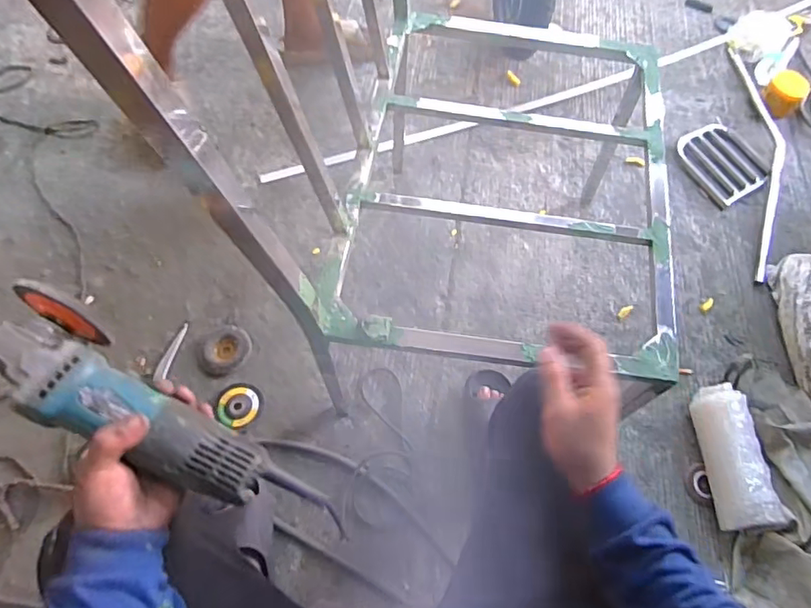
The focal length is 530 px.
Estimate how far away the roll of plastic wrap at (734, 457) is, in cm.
108.7
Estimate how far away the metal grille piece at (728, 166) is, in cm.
153.5
